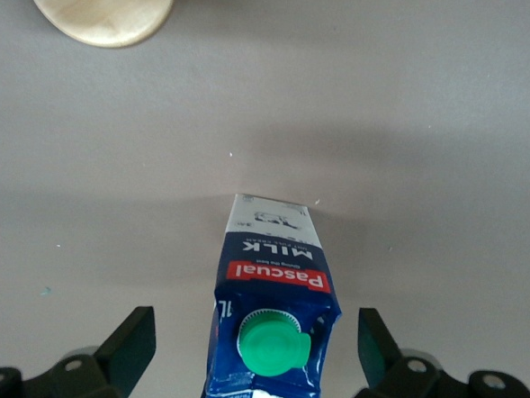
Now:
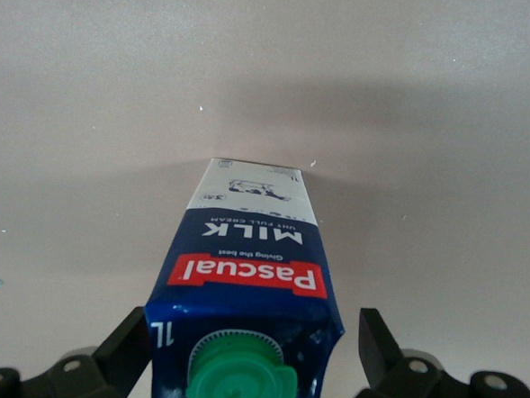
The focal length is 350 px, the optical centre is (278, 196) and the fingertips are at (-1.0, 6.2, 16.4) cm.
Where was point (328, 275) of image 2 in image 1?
[331, 280]
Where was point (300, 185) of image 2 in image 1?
[308, 219]
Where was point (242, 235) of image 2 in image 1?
[270, 251]
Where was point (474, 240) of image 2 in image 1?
[449, 270]
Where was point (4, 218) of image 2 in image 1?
[60, 235]
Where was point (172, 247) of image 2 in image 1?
[222, 256]
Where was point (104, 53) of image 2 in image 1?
[159, 109]
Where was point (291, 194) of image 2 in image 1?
[301, 224]
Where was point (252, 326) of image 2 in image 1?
[282, 307]
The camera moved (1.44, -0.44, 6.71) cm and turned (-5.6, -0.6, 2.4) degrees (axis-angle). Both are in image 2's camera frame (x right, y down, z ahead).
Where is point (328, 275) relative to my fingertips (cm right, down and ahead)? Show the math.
Match in image 1: (331, 280)
Lens distortion: small
Corrected for the turn = (331, 280) rotated by (5.6, 0.6, -2.4) degrees = (336, 242)
Disparity in y = 242 - 275 = -33 px
Pixels from centre = 242 - 196 = 46 px
Depth = (focal length * move down - pixels from centre * move ahead) / disparity = (350 * (-0.44) - 46 * 6.71) / (-33) = (-154 - 308.66) / (-33) = -462.66 / (-33) = 14.0 cm
Right of the camera = (x - centre x) * depth / focal length = (328 - 278) * 14.0 / 350 = 2.0 cm
Down from the camera = (y - centre y) * depth / focal length = (275 - 196) * 14.0 / 350 = 3.2 cm
From the fingertips = (right, down, depth) - fingertips = (2.0, 3.2, 14.0) - (-1.0, 6.2, 16.4) = (3.0, -3.0, -2.4) cm
Between the fingers? no
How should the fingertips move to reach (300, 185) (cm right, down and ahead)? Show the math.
Match in image 1: (308, 219)
Lens distortion: small, but the shift is too small to rely on once the turn is undone
Depth ~ 25.5 cm
Right of the camera = (x - centre x) * depth / focal length = (300 - 278) * 25.5 / 350 = 1.6 cm
Down from the camera = (y - centre y) * depth / focal length = (185 - 196) * 25.5 / 350 = -0.8 cm
From the fingertips = (right, down, depth) - fingertips = (1.6, -0.8, 25.5) - (-1.0, 6.2, 16.4) = (2.6, -7.0, 9.1) cm
Between the fingers? no
